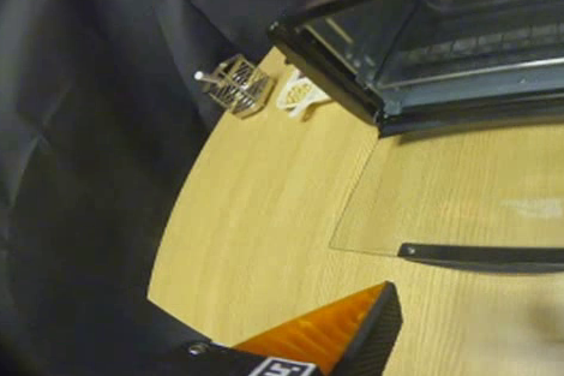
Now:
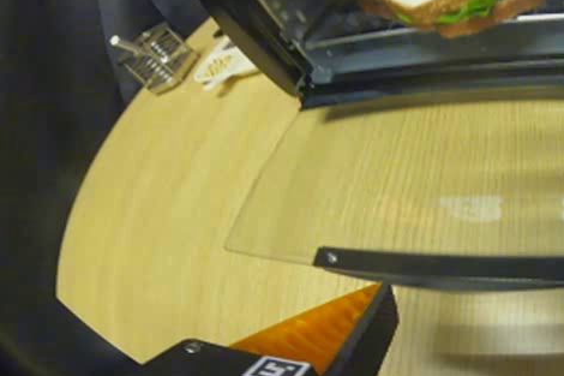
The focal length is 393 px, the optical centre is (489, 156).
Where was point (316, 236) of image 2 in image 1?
[398, 234]
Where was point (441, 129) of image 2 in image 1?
[493, 148]
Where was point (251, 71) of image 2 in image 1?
[329, 99]
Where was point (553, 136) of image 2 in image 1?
out of view
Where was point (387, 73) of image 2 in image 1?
[447, 105]
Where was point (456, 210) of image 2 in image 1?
[505, 214]
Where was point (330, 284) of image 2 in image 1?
[409, 271]
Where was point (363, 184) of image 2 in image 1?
[433, 194]
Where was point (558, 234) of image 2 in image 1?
out of view
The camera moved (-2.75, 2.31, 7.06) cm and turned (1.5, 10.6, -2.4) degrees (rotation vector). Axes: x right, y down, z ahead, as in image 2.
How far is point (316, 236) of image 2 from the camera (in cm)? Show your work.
Match in image 1: (398, 234)
Lens distortion: too large to triangulate
Estimated depth: about 24.5 cm
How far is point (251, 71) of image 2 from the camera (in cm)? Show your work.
Match in image 1: (329, 99)
Lens distortion: too large to triangulate
Estimated depth: about 38.8 cm
